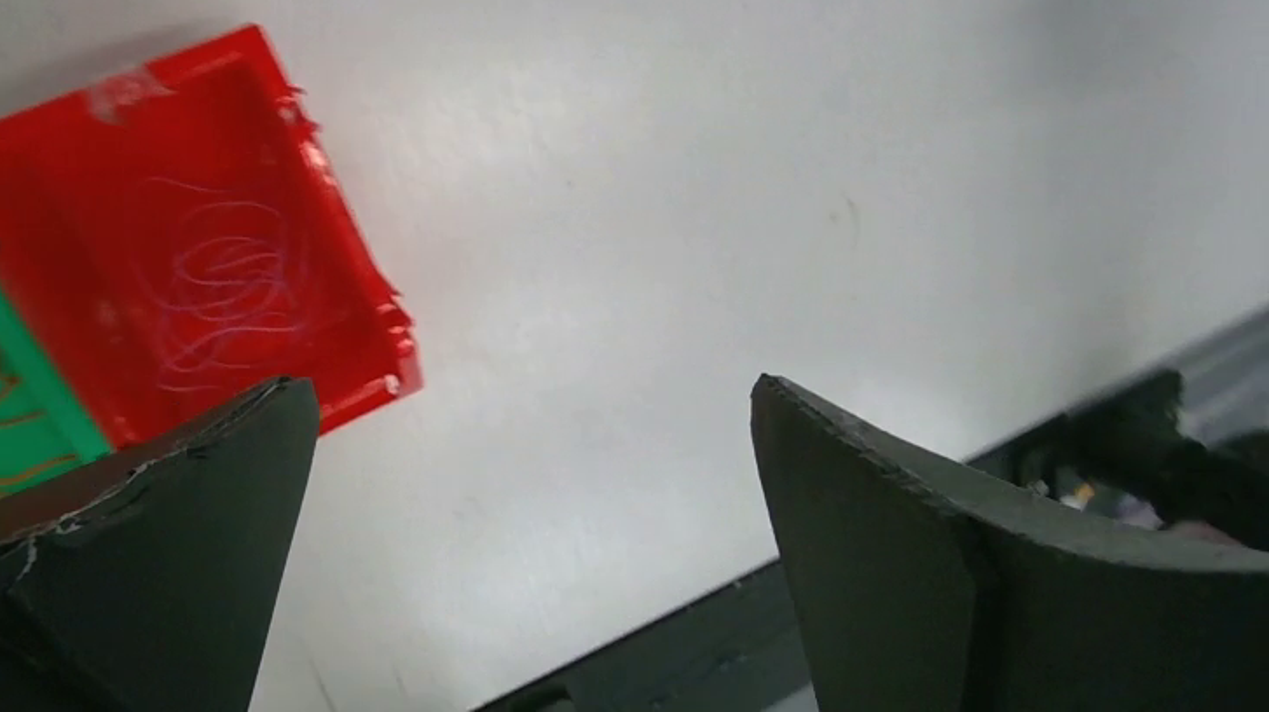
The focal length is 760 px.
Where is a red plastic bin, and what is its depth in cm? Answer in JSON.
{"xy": [140, 198], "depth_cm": 33.5}
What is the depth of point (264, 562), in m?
0.12
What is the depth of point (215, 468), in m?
0.10
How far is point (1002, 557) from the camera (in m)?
0.07
